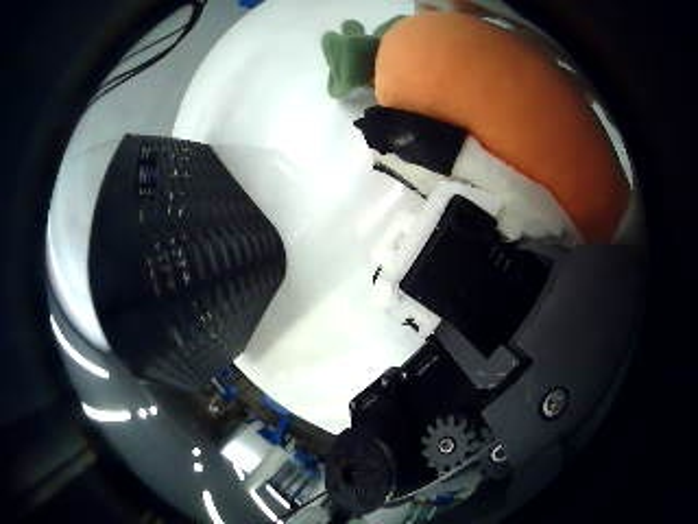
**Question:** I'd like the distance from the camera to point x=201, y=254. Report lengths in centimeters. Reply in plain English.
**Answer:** Relative to the camera, point x=201, y=254 sits at a depth of 7.5 cm.

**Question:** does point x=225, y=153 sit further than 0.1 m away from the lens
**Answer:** yes

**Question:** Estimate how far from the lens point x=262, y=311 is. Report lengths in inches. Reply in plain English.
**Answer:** Point x=262, y=311 is at a depth of 6.5 in.

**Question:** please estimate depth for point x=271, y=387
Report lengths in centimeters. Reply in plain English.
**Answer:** Looking through the camera, point x=271, y=387 is about 27.7 cm away.

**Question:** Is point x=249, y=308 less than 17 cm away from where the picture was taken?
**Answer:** yes

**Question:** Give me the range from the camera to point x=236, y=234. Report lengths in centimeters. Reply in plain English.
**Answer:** Measured from the camera, point x=236, y=234 is 10.1 cm away.

